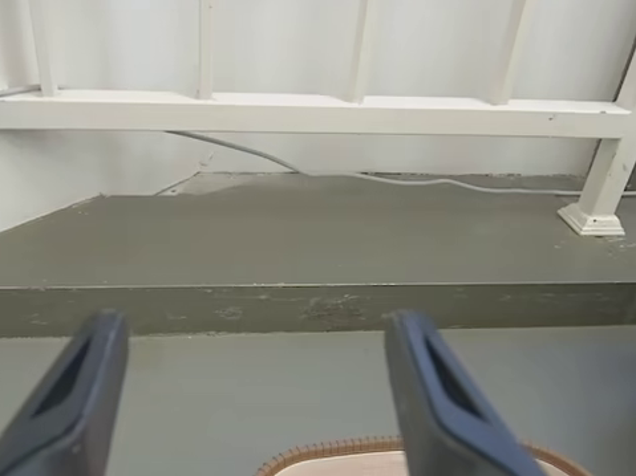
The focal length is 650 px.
- the surface at column 631, row 403 distance from lens: 31.8 inches.
- point-to-point distance the surface at column 510, row 32–the surface at column 146, row 158: 21.8 inches.
- the surface at column 623, row 137 z-depth: 38.2 inches.
- farther target (the surface at column 182, row 243, the surface at column 248, row 460): The surface at column 182, row 243.
